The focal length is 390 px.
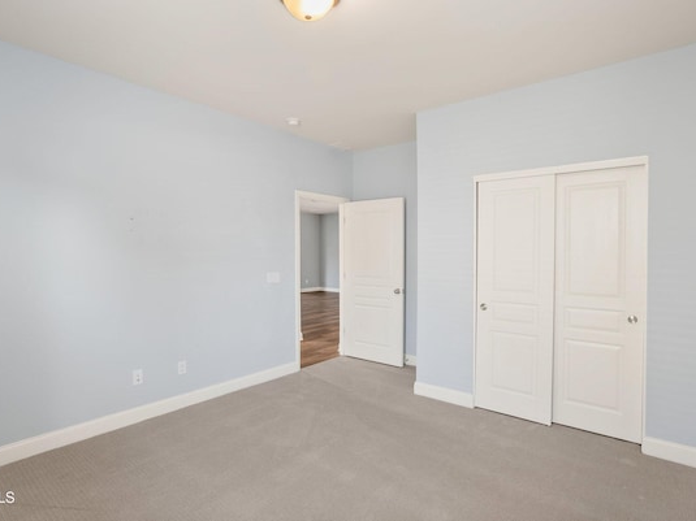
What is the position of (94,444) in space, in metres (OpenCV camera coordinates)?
(-1.88, 1.36, 2.78)

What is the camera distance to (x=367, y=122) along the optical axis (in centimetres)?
415

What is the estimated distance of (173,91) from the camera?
3328 mm

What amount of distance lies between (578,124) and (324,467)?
10.4 ft

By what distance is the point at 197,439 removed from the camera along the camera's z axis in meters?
2.91

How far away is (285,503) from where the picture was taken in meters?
2.20

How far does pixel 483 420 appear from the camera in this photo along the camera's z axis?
11.0ft

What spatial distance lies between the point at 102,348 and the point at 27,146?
1.57 meters

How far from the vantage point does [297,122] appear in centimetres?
411

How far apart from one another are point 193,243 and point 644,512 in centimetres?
375

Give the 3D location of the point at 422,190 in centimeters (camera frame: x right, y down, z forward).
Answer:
(73, -70, 389)

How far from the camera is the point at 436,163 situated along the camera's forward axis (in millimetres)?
3786

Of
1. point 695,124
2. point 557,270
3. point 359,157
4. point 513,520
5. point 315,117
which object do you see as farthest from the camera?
point 359,157

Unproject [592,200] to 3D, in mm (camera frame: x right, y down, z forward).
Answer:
(1916, -472, 3108)

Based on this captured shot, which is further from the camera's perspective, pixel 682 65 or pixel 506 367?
pixel 506 367

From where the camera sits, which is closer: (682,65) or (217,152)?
(682,65)

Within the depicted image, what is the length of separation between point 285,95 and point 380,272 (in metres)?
2.49

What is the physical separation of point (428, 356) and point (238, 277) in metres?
2.10

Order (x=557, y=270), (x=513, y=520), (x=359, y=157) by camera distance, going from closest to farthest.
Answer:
(x=513, y=520) → (x=557, y=270) → (x=359, y=157)

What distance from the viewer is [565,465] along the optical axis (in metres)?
2.65

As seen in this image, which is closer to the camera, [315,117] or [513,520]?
[513,520]

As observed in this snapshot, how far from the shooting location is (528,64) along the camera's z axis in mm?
2916

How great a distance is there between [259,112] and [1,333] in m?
2.77
